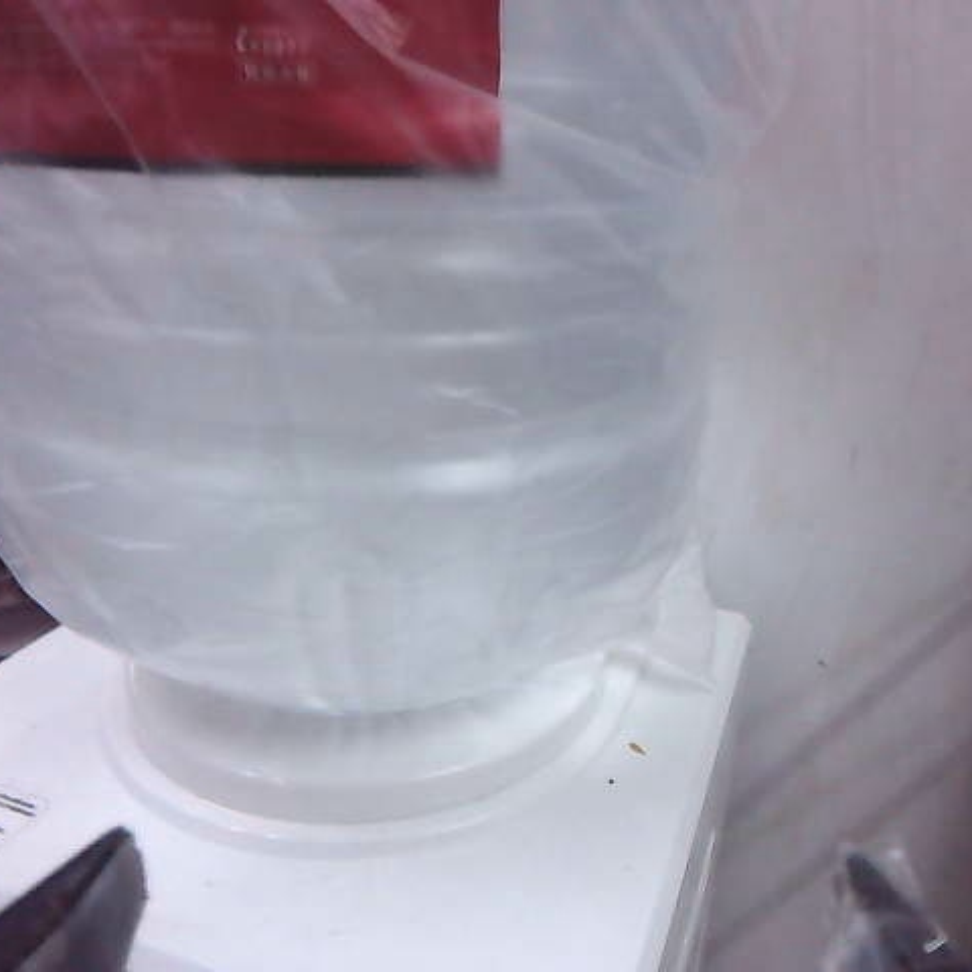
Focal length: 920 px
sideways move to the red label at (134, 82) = Left 8.7 centimetres
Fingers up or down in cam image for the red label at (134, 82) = Up
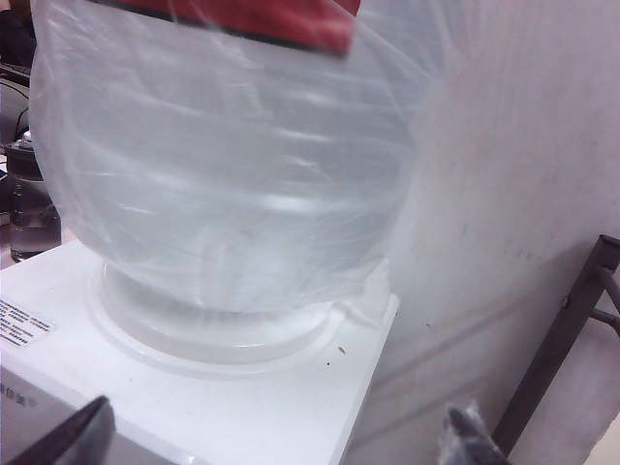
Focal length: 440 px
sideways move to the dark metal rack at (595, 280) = Right 24.3 centimetres
